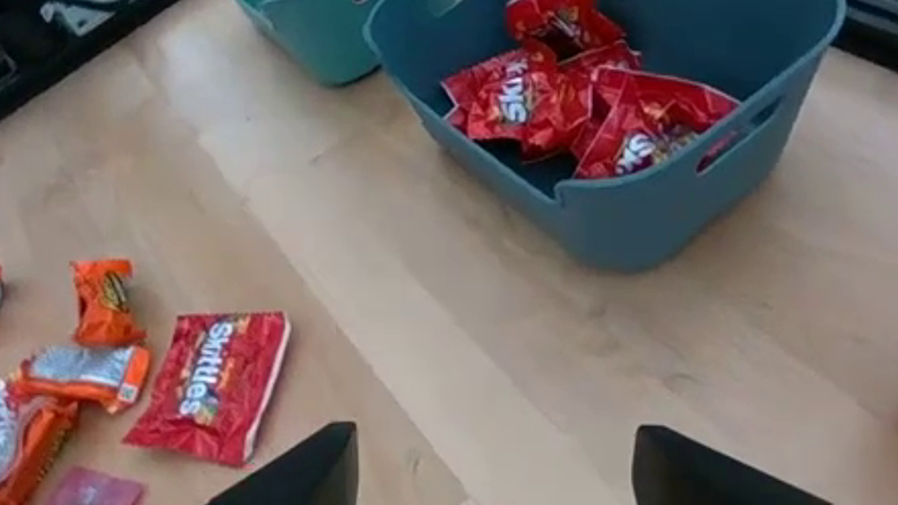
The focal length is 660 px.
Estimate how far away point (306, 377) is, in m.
0.338
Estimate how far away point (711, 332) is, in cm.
28.7
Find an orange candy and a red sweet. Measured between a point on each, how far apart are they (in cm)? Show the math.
Orange candy: pixel (100, 275), depth ≈ 39.2 cm
Red sweet: pixel (552, 17), depth ≈ 36.2 cm
Gap in the image plane ≈ 30.0 cm
Depth gap = 39.2 - 36.2 = 3.0 cm
Straight-line distance = √(gap in the image plane² + depth gap²) = √(30.0² + 3.0²) = 30.1 cm
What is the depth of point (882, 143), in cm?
31.1
